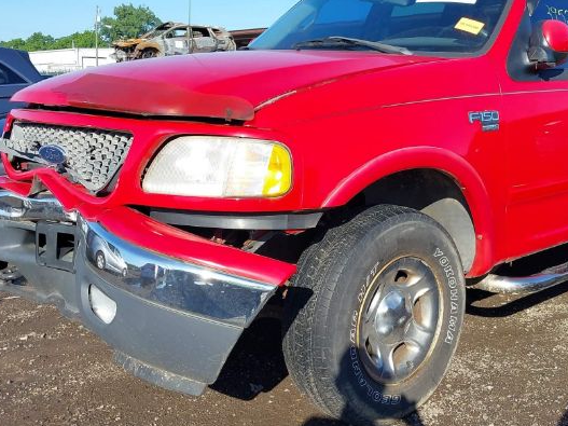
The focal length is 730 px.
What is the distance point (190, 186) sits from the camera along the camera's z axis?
2331 millimetres

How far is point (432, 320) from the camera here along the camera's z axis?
2814 millimetres

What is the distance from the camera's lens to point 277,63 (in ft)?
8.91

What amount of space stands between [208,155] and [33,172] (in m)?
0.80

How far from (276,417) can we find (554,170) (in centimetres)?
164

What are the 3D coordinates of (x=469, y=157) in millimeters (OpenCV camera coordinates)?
(725, -215, 2799)

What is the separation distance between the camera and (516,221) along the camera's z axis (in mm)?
3136

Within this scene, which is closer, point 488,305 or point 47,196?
point 47,196

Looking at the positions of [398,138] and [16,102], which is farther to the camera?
[16,102]

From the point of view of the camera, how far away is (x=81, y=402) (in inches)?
118

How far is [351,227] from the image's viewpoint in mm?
2517

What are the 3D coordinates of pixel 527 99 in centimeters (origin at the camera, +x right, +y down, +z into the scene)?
(105, -49, 307)

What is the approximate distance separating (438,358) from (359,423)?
1.47ft

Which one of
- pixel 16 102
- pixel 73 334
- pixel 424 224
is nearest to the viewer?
pixel 424 224

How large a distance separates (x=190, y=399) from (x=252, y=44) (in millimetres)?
1895

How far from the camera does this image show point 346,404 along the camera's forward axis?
2.50m

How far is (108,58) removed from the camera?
38144mm

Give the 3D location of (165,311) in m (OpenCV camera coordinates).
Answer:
(-0.35, 0.29, 2.24)

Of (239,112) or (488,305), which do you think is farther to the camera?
(488,305)

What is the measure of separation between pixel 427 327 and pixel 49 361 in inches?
68.4

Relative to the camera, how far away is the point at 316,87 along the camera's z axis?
94.7 inches

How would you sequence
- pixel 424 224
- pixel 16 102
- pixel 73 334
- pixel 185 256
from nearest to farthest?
pixel 185 256
pixel 424 224
pixel 16 102
pixel 73 334

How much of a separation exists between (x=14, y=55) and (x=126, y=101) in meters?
6.95
